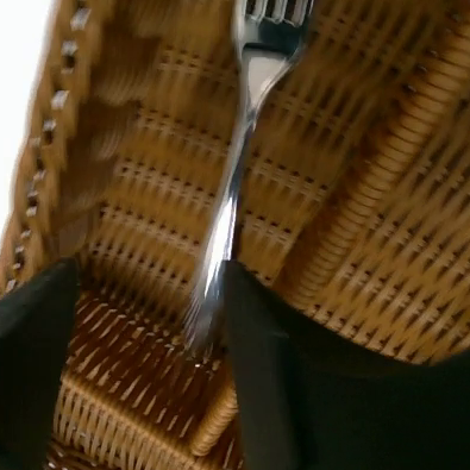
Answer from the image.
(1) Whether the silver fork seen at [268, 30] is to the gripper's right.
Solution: yes
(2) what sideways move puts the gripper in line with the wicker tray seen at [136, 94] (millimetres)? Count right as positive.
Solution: -7
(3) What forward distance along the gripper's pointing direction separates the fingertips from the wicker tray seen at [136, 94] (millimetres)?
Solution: 73
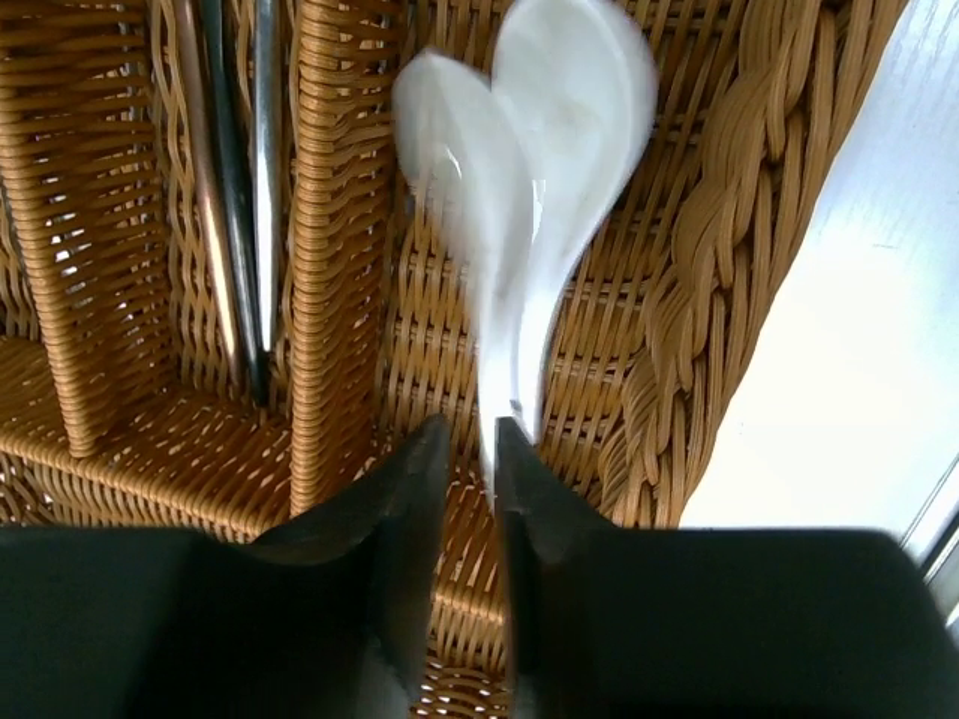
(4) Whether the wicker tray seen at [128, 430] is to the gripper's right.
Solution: no
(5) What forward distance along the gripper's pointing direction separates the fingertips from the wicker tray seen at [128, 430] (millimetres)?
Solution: 34
